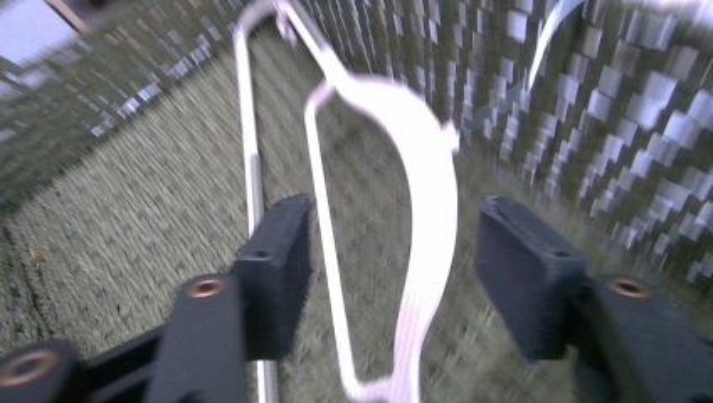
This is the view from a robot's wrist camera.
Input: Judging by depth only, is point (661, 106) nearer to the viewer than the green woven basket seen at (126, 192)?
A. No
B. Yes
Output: B.
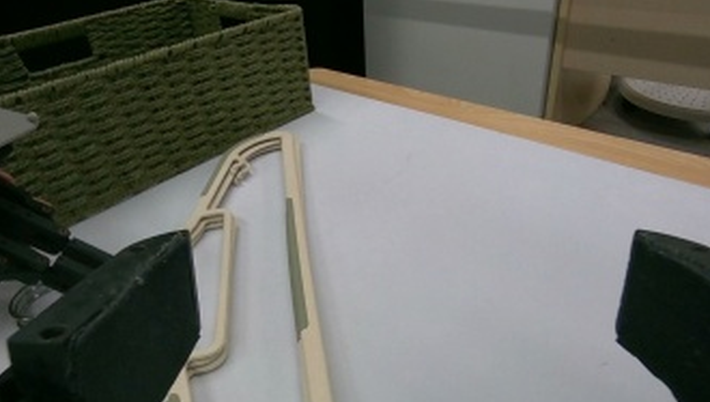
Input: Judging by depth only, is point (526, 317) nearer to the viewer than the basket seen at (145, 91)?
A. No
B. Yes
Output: B.
